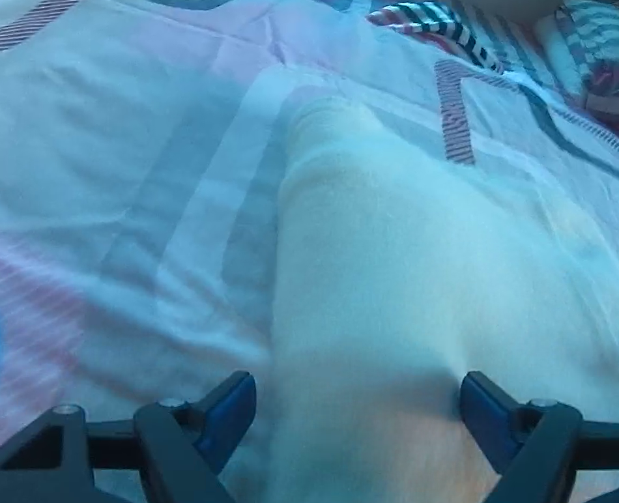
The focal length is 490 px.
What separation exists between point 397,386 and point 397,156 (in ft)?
0.39

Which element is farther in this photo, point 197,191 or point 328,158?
point 197,191

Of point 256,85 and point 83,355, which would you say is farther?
point 256,85

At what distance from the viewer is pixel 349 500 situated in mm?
121

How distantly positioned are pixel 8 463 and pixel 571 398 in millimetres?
187

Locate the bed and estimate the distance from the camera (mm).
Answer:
[79, 137], 228 mm

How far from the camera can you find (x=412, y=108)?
0.36 metres

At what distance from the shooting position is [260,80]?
1.037 ft

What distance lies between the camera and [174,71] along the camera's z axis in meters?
0.29

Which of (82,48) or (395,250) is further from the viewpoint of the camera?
(82,48)

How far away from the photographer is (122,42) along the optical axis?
0.30 meters

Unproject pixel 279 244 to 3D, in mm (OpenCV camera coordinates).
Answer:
(-12, -3, 190)

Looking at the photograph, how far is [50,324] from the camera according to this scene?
0.16m

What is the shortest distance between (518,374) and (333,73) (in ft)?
0.89

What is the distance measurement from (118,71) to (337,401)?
24.6cm

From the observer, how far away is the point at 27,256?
17.6 centimetres

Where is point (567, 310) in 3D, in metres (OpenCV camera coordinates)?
(0.115, 0.026, 0.195)

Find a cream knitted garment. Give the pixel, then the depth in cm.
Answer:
(425,255), 17.7 cm

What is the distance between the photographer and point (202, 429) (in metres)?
0.11
